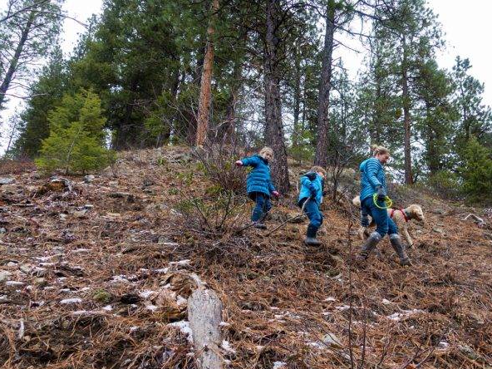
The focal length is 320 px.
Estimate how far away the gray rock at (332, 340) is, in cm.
224.3
